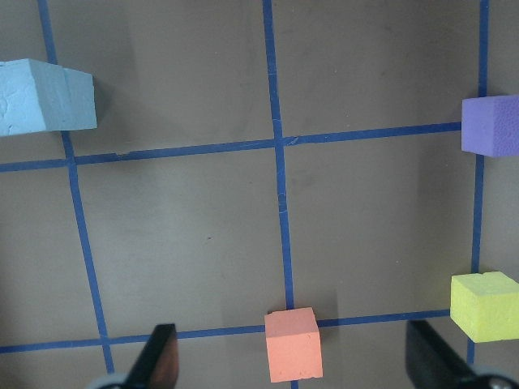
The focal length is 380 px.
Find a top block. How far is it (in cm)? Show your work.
Pixel: (491, 117)
Edges: (490, 97), (490, 156)
Span in pixels = 156 − 97 = 59 px
True span ≈ 5.8 cm
Distance from the camera = focal length × true span / span in pixels = 380 × 5.8 / 59 = 37.4 cm
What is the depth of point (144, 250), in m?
0.46
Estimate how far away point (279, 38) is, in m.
0.41
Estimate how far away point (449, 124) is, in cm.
43.3
